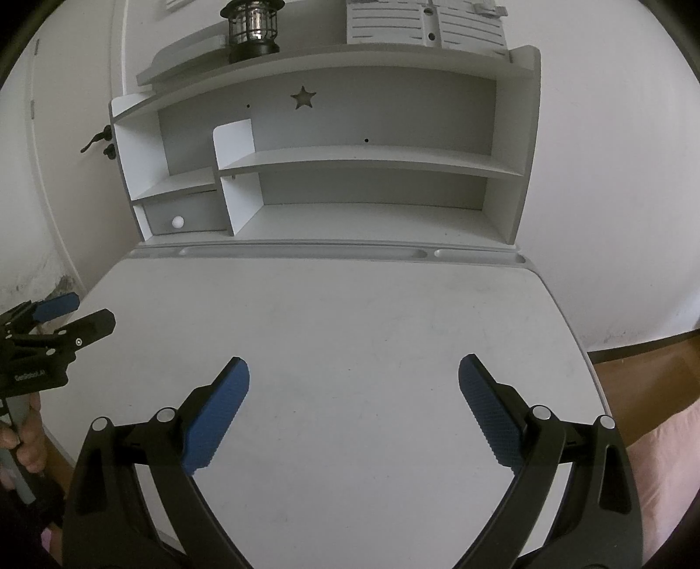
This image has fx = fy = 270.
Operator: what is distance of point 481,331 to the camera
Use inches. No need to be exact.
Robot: Depth: 10 in.
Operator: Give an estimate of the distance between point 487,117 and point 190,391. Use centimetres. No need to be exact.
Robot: Approximately 61 cm.
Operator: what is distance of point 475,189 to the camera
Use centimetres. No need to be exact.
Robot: It's about 48 cm away.
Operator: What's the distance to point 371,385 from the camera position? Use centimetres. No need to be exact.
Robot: 21 cm from the camera.
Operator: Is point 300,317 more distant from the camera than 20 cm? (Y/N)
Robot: Y.
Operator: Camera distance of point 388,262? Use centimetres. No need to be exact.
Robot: About 36 cm from the camera.
